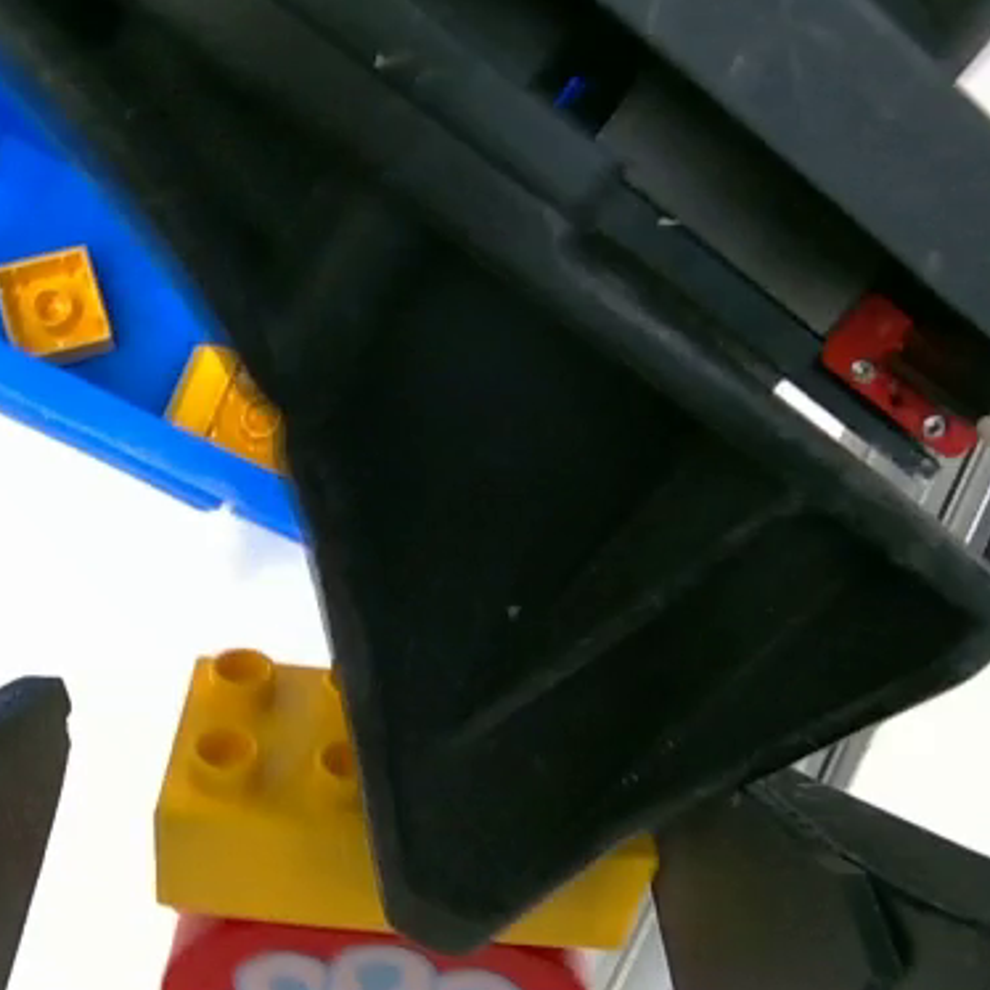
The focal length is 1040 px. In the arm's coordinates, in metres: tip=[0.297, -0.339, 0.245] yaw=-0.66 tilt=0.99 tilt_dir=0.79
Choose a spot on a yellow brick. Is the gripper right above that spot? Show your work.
Yellow brick: at (51, 300)
Spot straight below the gripper: (341, 710)
Offset right in the image: about -0.073 m
Offset up in the image: about 0.132 m
Image right, in the arm's axes = (cos(yaw), sin(yaw)) = (cos(-0.66), sin(-0.66)) = (0.790, -0.613)
Image up, in the arm's axes = (-sin(yaw), cos(yaw)) = (0.613, 0.790)
Move = offset right * image right + offset up * image up = -0.073 * (0.790, -0.613) + 0.132 * (0.613, 0.790) = (0.023, 0.149) m
Target = tip + move = (0.297, -0.339) + (0.023, 0.149) = (0.320, -0.190) m
Length of the move = sqrt(0.023^2 + 0.149^2) = 0.151 m
Lined up (within 0.02 m)? 0.151 >= 0.02, so no
